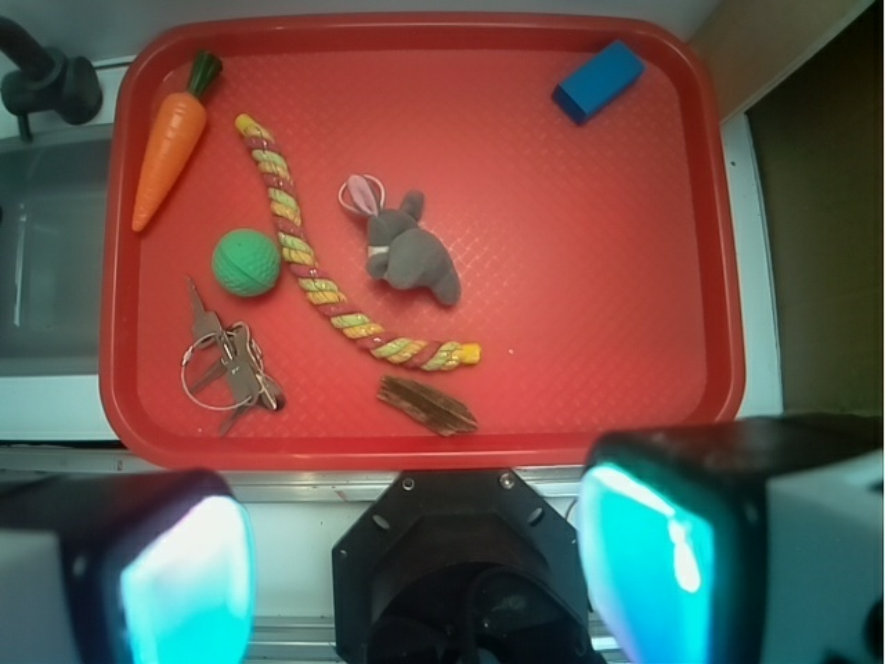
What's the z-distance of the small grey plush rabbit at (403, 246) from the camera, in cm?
26.4 cm
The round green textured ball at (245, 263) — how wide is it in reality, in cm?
3.9 cm
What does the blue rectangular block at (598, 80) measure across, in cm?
3.2 cm
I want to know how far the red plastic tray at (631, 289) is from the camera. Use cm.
30.3 cm
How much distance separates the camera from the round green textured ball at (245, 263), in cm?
26.5 cm
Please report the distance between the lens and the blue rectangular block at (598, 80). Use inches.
11.9 in
